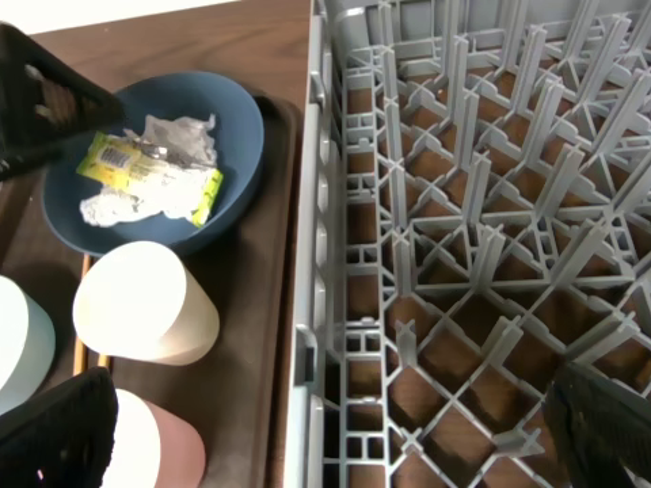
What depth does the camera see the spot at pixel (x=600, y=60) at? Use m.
I'd say 0.33 metres.

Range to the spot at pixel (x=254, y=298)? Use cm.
Approximately 35 centimetres.

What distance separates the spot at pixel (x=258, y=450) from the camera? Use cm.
Roughly 30 centimetres.

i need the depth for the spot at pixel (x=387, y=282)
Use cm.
About 33 centimetres from the camera.

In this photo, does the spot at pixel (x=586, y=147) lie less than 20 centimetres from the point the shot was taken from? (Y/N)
N

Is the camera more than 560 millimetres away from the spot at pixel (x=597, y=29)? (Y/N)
N

